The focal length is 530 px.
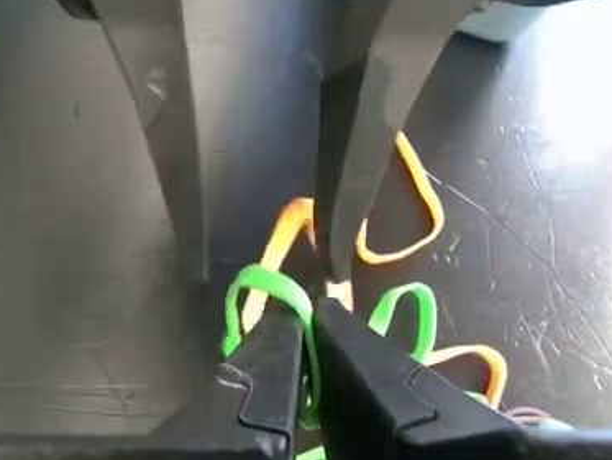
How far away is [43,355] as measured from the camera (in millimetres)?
166

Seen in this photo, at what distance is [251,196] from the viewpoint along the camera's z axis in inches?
8.50

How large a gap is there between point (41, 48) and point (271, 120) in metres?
0.107

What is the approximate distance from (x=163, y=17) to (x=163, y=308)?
0.107 metres

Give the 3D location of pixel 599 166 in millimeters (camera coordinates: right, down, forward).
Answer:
(141, -30, 270)

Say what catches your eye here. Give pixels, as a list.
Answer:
- bright green rubber band (276, 281)

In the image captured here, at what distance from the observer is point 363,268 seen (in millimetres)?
210

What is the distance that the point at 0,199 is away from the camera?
190mm

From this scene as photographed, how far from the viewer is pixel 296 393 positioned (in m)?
0.070

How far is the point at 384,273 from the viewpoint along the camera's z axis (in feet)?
0.694

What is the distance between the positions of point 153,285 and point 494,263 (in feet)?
0.448

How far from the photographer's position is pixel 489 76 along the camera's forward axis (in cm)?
28.7

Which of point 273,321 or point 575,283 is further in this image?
point 575,283

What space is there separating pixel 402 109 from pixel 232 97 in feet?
0.443

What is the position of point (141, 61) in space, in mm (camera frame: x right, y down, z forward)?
(-33, -34, 106)

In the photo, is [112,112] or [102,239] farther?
[112,112]

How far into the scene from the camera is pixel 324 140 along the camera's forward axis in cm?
14.2

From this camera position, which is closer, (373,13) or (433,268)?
(373,13)
